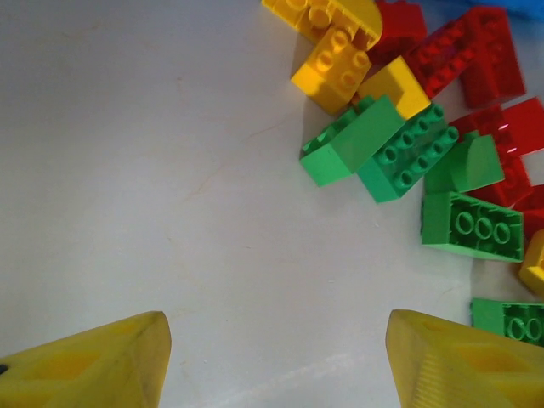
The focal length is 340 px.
From which side should air be blown at the yellow brick at (393,81) to move it away from the photo's middle, right or left?
Left.
If you cut the photo vertically between the yellow lego at (333,71) and the green brick at (461,224), would the green brick at (461,224) be on the right-hand piece?
Yes.
Sorting the green brick at (461,224) and the yellow lego at (333,71) by pixel row counted from the top, largest first, which ends up first in the list: the yellow lego at (333,71) or the green brick at (461,224)?
The green brick.
Should I tell a person facing the camera to turn to their right from the green brick at (461,224) to find the yellow lego at (333,71)?
Yes.
